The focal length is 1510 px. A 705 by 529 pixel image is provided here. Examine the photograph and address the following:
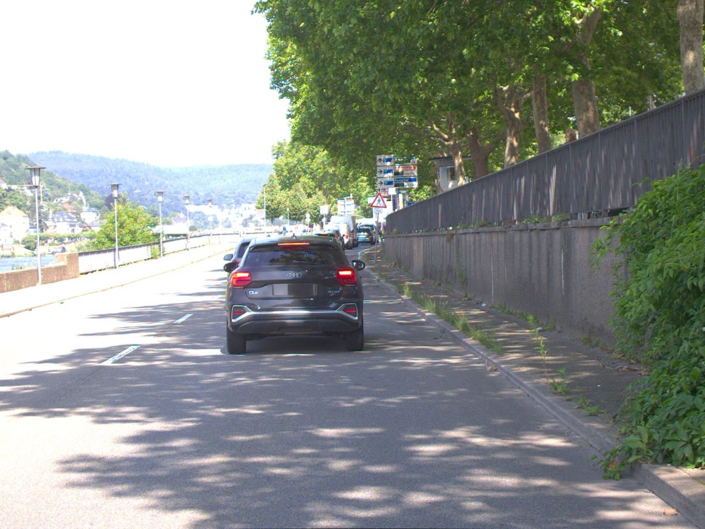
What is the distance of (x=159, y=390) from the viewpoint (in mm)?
15319

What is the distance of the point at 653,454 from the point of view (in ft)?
28.8

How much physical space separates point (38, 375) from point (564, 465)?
8993 mm

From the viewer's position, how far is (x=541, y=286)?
73.9 feet

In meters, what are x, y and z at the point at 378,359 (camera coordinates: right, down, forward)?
(0.32, 1.16, 18.52)

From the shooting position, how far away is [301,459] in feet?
34.1

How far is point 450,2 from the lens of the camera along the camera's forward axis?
32.7 meters

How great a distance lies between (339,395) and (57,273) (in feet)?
136

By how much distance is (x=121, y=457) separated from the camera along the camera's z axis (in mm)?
10604

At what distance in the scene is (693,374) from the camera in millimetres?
10268

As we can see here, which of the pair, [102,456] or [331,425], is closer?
[102,456]

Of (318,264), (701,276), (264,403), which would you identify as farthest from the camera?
(318,264)

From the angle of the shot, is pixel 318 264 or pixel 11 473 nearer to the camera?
pixel 11 473

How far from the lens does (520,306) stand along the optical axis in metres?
25.1

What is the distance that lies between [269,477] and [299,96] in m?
66.6

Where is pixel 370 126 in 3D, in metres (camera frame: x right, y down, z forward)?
(0.88, -6.47, 71.39)

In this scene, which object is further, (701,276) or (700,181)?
(700,181)

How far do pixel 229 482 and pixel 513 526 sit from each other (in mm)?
2250

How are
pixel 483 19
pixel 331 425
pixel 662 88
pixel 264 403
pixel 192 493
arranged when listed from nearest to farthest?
1. pixel 192 493
2. pixel 331 425
3. pixel 264 403
4. pixel 483 19
5. pixel 662 88

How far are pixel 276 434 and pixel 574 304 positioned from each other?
8512 mm

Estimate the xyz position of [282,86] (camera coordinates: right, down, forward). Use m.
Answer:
(-3.55, -8.94, 76.36)

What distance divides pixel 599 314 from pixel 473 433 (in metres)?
6.47

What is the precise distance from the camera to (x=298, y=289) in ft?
61.5
